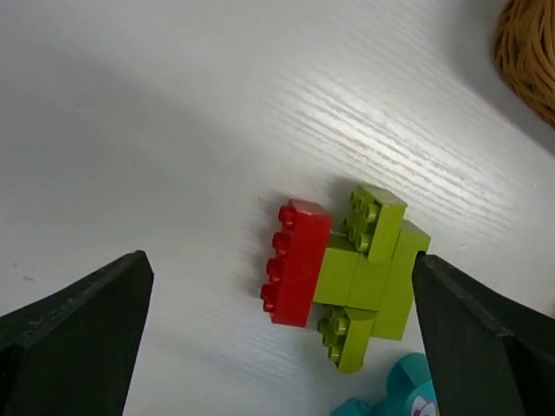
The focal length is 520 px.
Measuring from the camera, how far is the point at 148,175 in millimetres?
286

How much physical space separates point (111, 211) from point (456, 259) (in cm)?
20.7

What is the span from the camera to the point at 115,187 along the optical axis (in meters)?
0.285

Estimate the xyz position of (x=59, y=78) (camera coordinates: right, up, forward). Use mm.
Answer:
(-110, 66, 268)

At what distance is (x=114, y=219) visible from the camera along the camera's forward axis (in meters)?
0.289

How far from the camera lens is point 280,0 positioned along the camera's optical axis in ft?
0.890

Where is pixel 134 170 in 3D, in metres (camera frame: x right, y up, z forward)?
(-0.077, 0.020, 0.284)

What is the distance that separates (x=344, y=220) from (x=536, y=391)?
0.233 meters

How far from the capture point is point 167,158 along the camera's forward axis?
28.5cm

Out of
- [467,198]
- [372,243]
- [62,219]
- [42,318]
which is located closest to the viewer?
[42,318]

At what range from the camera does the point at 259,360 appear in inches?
12.66

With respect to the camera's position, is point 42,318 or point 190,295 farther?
point 190,295

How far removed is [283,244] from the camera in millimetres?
279

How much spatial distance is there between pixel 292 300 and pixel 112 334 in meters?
0.167

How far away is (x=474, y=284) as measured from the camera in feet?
0.372

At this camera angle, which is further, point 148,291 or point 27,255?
point 27,255

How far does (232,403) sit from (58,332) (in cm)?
25.0

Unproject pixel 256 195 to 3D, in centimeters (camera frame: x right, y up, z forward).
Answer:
(-1.1, 0.7, 29.6)

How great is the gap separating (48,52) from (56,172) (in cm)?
6.1

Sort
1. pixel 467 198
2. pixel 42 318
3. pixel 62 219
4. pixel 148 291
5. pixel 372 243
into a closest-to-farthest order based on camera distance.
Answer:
pixel 42 318, pixel 148 291, pixel 372 243, pixel 62 219, pixel 467 198

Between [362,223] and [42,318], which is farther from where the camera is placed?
[362,223]

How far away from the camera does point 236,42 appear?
10.78 inches

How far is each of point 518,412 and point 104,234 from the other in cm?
25.0
